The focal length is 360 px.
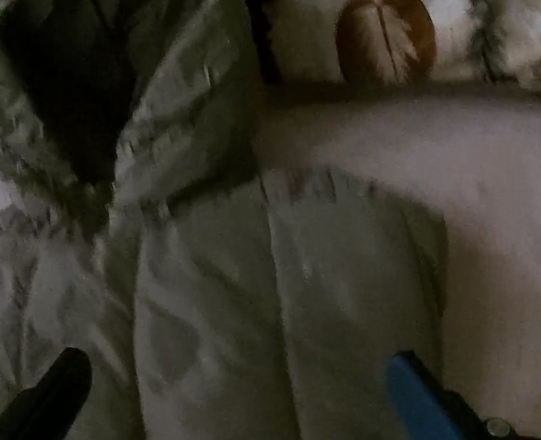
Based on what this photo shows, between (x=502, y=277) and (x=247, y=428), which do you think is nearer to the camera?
(x=247, y=428)

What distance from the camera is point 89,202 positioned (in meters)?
0.28

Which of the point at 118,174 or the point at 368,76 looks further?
the point at 368,76

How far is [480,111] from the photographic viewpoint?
343mm

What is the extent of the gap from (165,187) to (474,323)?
0.23 m

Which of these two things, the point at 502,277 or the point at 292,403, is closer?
the point at 292,403

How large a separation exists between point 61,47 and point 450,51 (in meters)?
0.38

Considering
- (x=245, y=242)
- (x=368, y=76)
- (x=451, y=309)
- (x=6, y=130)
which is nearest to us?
(x=245, y=242)

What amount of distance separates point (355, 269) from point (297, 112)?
0.25 m

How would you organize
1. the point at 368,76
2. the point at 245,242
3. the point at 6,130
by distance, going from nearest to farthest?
1. the point at 245,242
2. the point at 6,130
3. the point at 368,76

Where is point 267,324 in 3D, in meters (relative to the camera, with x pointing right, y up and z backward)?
(-0.001, -0.043, -0.144)

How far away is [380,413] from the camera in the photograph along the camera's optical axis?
128 mm

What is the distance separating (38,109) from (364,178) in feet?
0.97

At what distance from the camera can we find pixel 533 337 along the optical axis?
181mm

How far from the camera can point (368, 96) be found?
376 millimetres

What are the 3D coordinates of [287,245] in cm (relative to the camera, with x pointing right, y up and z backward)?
(0.8, -1.2, -16.8)

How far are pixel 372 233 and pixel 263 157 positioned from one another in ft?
0.59

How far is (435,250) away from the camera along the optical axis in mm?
179

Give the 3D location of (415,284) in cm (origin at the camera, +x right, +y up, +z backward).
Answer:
(7.1, -3.0, -16.2)

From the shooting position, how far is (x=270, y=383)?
0.421ft

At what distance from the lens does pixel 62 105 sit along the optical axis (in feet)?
0.95

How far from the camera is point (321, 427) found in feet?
0.40

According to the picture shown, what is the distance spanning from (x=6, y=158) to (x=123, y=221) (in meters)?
0.15
